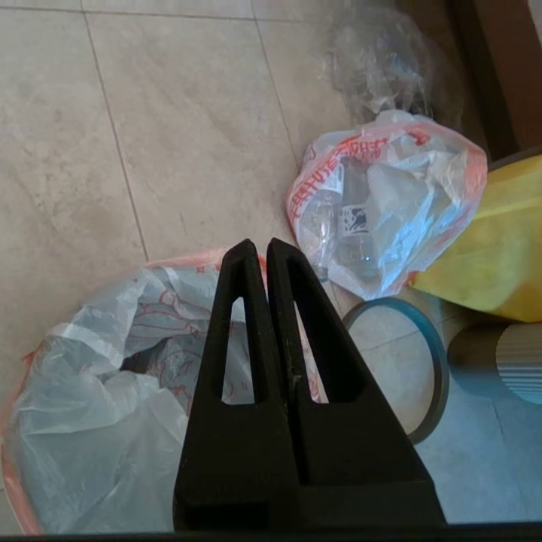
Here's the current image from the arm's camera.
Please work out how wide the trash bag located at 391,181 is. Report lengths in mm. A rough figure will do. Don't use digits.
two hundred thirty-eight millimetres
